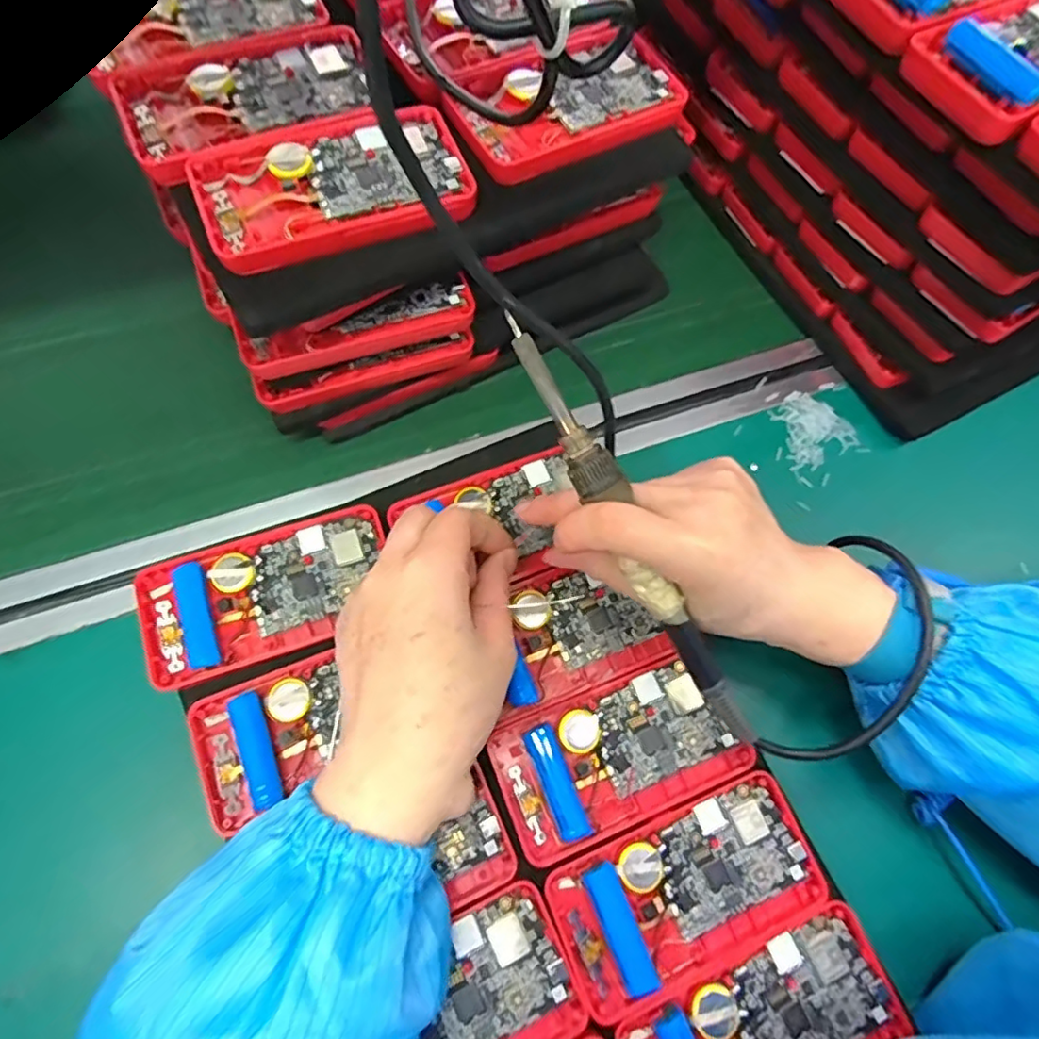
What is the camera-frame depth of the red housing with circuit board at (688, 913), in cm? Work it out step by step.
Edges: (572, 957), (804, 832)
True size across the line of sight ≈ 12.0 cm
Size in the image = √((804 - 572)² + (957 - 832)²) = 264 px
Focal length ≈ 600 px
Distance from the camera = focal length · true size / size in the image = 600 · 12.0 / 264 = 27.3 cm
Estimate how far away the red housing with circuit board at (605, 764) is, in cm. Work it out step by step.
Edges: (526, 856), (752, 748)
True size across the line of sight ≈ 12.1 cm
Size in the image = √((752 - 526)² + (856 - 748)²) = 250 px
Distance from the camera = focal length · true size / size in the image = 600 · 12.1 / 250 = 29.0 cm
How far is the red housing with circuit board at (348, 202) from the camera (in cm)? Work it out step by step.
Edges: (200, 219), (461, 153)
True size across the line of sight ≈ 12.4 cm
Size in the image = √((461 - 200)² + (219 - 153)²) = 269 px
Distance from the camera = focal length · true size / size in the image = 600 · 12.4 / 269 = 27.7 cm
